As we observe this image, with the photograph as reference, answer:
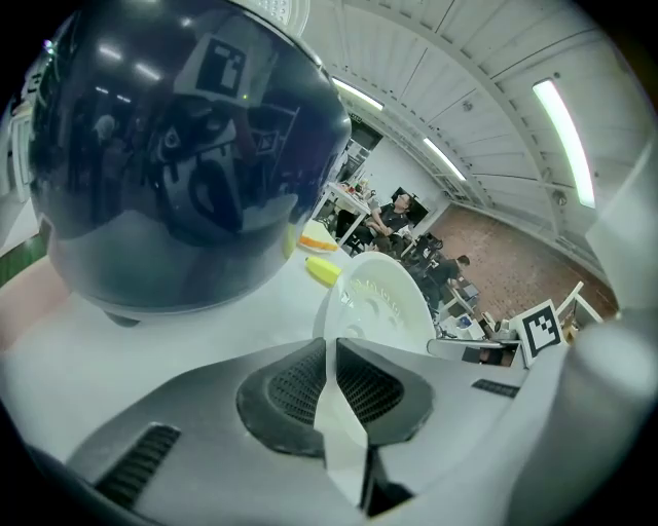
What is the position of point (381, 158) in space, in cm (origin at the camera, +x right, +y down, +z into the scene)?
(145.8, -298.1, 383.9)

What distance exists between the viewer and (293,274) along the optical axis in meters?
0.27

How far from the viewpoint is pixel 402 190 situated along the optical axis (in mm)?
4149

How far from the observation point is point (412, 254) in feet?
11.75

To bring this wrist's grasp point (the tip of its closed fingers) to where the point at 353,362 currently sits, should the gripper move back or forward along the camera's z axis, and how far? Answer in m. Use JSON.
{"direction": "back", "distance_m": 0.023}

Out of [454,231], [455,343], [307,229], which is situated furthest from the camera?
[454,231]

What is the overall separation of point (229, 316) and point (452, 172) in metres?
4.84

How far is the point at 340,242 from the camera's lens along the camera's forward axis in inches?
78.77

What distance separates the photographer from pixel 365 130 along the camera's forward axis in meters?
3.60

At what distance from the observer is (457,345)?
152 mm

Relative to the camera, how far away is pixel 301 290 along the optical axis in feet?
0.85

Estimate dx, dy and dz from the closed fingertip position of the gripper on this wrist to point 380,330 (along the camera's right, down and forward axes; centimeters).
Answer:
(5.7, 3.5, 7.7)

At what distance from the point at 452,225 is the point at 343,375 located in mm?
5051

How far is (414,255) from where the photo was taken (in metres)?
3.50

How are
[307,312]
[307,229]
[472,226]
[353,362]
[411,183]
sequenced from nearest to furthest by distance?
[353,362], [307,312], [307,229], [472,226], [411,183]

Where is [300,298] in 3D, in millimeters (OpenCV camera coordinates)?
(-49, 59, 246)

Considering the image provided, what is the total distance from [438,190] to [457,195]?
61.7 cm

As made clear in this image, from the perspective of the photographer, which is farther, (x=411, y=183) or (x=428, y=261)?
(x=411, y=183)

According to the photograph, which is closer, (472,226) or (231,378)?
(231,378)

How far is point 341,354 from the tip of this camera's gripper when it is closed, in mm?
16

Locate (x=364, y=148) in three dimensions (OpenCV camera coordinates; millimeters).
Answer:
(972, -3322, 3857)

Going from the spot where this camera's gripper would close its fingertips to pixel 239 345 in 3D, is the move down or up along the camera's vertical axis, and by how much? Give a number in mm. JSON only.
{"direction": "down", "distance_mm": 38}

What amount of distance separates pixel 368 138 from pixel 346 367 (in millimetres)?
5215

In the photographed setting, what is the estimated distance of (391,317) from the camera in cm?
20.2

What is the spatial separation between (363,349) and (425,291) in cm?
274.9

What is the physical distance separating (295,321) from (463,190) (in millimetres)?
5156

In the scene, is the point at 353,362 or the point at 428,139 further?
the point at 428,139
